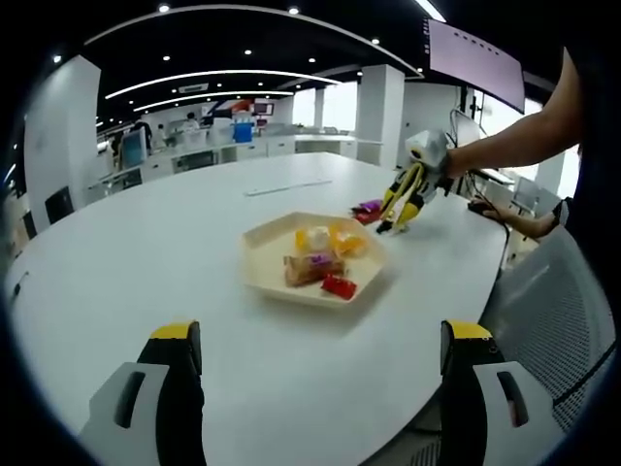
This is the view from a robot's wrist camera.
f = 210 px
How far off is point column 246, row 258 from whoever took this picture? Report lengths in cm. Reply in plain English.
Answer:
The range from the camera to point column 246, row 258 is 26.4 cm.
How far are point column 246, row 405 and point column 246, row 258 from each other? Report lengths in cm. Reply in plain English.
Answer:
Measured in 3D, the distance from point column 246, row 405 to point column 246, row 258 is 18.5 cm.
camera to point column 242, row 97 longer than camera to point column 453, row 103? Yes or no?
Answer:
yes
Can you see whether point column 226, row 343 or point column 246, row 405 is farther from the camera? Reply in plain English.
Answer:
Given point column 226, row 343 and point column 246, row 405, the farther one from the lens is point column 226, row 343.
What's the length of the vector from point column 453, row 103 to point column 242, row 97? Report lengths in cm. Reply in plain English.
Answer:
The distance from point column 453, row 103 to point column 242, row 97 is 642.1 cm.
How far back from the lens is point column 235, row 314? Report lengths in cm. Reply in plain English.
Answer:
The camera is separated from point column 235, row 314 by 21.3 cm.
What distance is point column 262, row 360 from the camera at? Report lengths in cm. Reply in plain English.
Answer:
The range from the camera to point column 262, row 360 is 16.7 cm.
